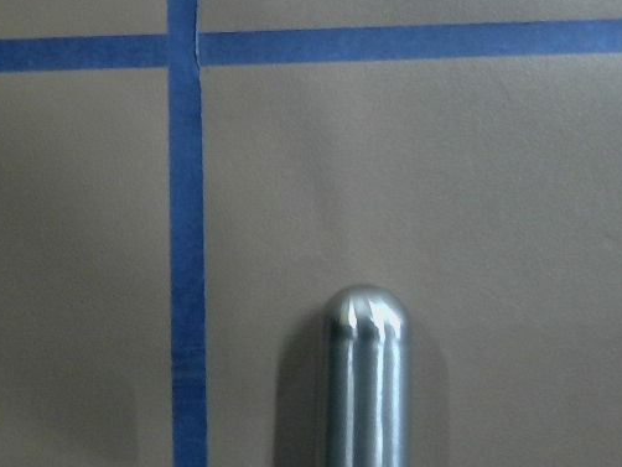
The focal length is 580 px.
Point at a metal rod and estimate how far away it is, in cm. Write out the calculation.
Location: (366, 325)
Edges: (327, 376), (408, 376)
Span in pixels = 408 - 327 = 81 px
Actual span ≈ 2.1 cm
Depth = focal length × actual span / span in pixels = 580 × 2.1 / 81 = 15.0 cm
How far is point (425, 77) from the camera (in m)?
0.165
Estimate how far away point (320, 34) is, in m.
0.166
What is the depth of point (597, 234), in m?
0.161
